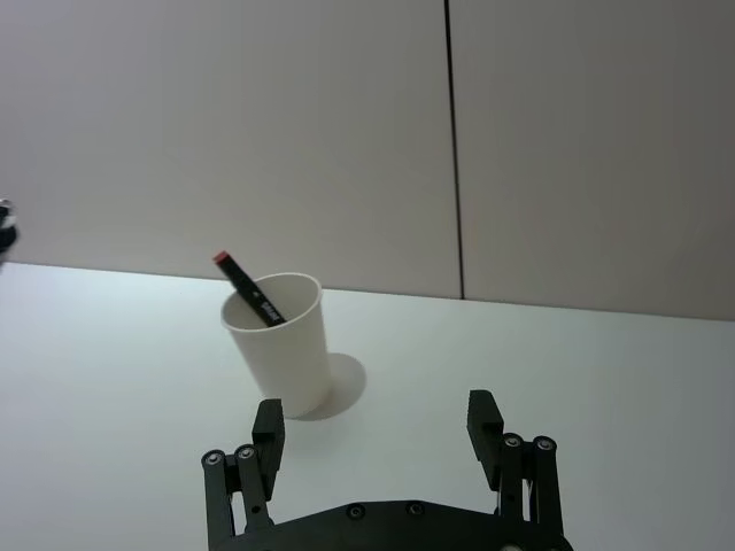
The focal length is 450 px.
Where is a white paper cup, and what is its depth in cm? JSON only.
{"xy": [284, 350], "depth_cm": 36.8}
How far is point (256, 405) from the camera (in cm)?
44.8
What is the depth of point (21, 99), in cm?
60.7
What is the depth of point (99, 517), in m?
0.376
